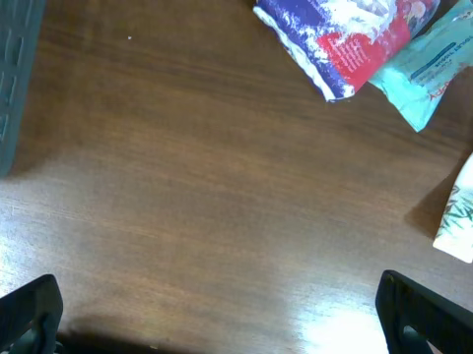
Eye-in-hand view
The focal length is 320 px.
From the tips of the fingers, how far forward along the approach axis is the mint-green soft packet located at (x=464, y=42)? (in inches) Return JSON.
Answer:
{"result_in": 10.3}
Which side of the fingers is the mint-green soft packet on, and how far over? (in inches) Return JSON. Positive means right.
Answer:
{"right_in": 9.2}
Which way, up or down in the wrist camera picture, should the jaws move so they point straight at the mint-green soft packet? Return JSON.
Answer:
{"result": "up"}
